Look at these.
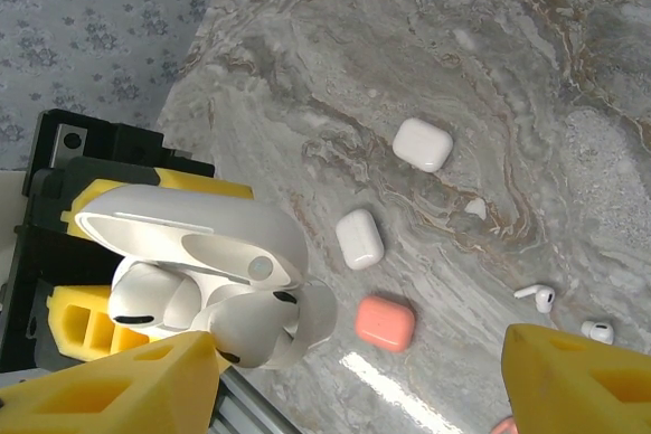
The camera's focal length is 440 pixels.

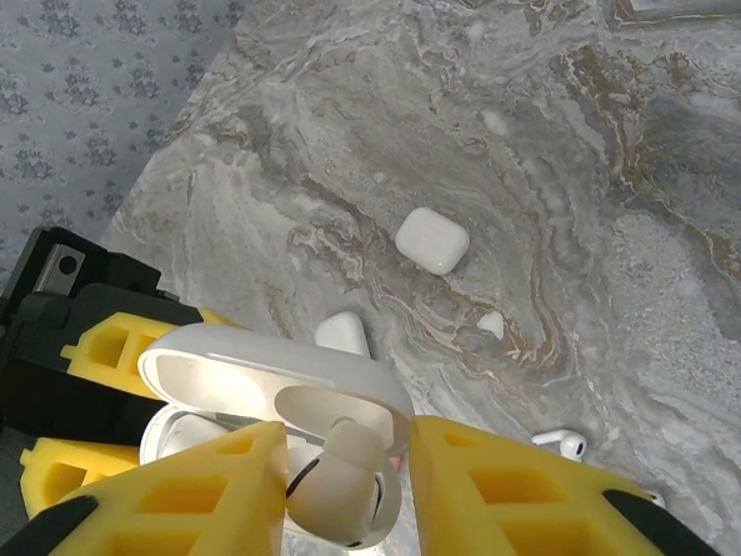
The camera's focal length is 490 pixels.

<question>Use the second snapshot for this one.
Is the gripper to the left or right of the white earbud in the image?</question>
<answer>Left.</answer>
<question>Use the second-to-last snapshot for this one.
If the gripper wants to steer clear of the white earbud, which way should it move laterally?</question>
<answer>Left.</answer>
